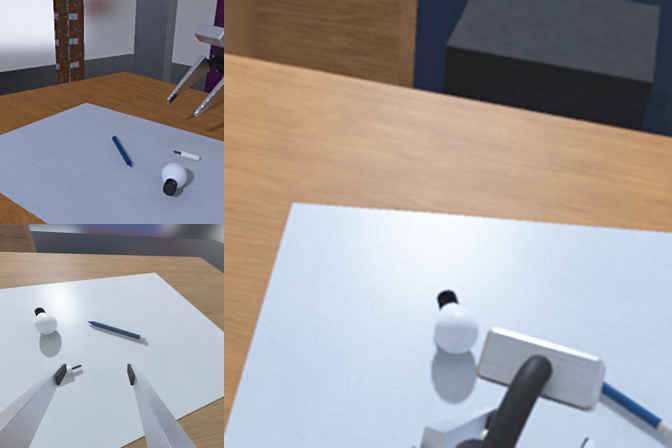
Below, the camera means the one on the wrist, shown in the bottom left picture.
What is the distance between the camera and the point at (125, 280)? The depth of the point at (125, 280) is 0.364 meters.
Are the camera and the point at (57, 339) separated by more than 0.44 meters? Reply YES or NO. NO
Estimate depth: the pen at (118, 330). The image puts the pen at (118, 330) at a depth of 0.233 meters.
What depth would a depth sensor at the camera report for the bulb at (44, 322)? The image puts the bulb at (44, 322) at a depth of 0.196 meters.
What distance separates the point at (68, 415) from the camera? The camera depth at the point at (68, 415) is 0.151 meters.
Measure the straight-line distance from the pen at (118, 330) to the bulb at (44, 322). The pen at (118, 330) and the bulb at (44, 322) sit about 0.123 meters from each other.
